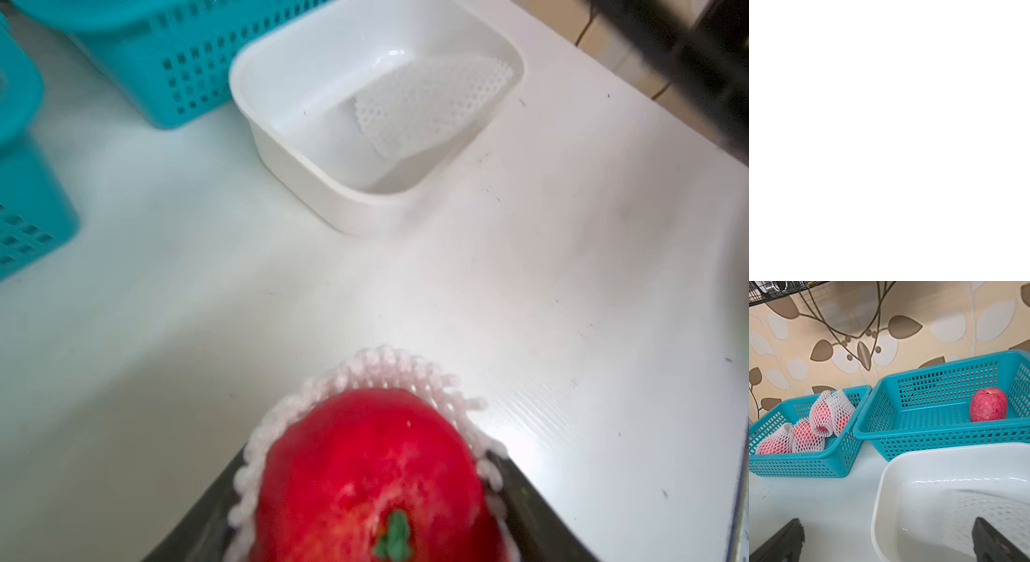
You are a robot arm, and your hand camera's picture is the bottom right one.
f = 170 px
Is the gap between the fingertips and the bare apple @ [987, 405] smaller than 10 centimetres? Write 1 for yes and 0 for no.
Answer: 0
